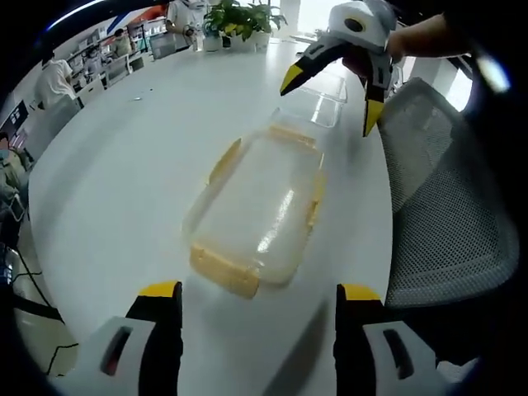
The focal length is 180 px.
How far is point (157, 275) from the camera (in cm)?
13.3
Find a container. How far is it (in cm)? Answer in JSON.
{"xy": [248, 226], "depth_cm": 16.4}
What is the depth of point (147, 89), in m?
0.366
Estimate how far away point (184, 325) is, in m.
0.113
